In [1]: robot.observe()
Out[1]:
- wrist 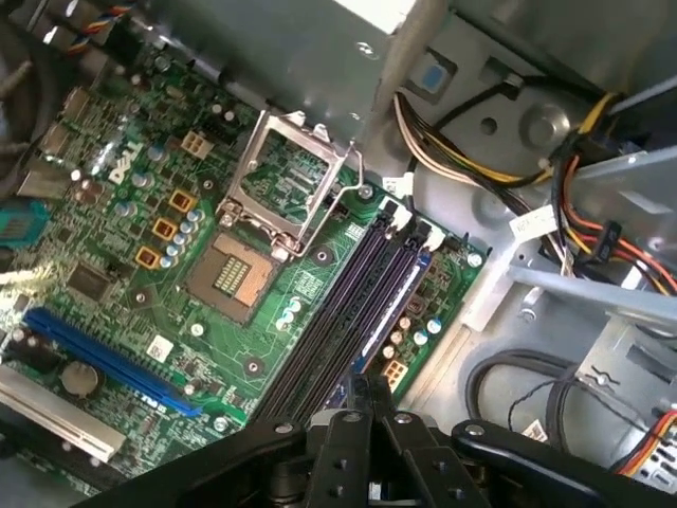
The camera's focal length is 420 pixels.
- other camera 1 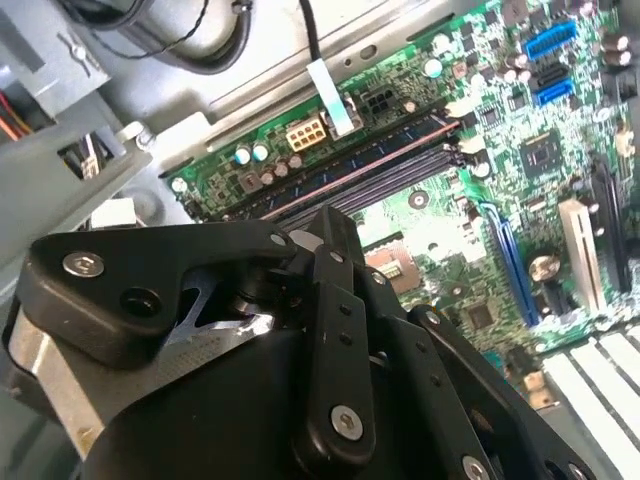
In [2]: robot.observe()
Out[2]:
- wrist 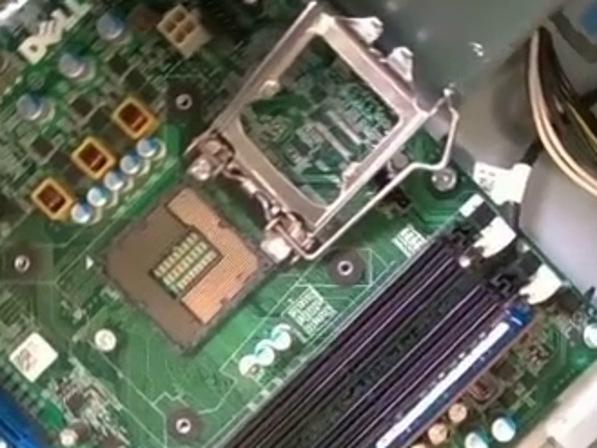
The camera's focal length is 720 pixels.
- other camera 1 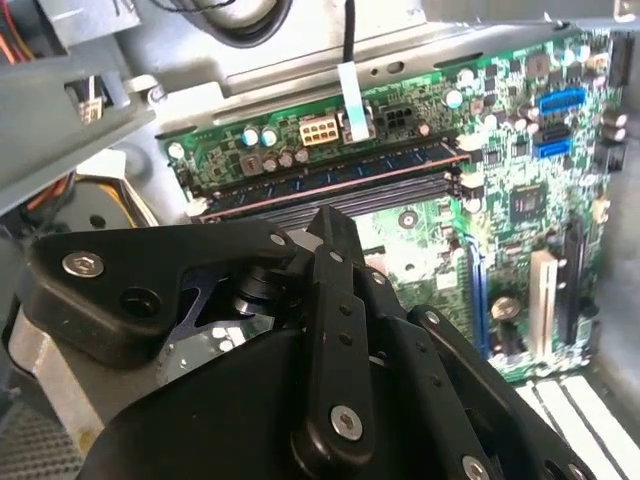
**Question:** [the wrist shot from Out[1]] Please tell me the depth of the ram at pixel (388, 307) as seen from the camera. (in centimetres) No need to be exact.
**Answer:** 22

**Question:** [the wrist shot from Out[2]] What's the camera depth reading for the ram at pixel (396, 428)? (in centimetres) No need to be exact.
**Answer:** 21

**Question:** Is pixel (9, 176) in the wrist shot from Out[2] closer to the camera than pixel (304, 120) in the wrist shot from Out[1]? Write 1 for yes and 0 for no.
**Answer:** 0

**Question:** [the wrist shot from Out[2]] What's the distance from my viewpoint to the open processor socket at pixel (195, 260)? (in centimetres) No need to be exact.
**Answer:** 24

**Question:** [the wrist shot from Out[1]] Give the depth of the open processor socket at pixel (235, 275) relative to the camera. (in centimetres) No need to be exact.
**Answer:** 23

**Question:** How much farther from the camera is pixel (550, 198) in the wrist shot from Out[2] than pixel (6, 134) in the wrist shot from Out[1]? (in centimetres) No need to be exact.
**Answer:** 7

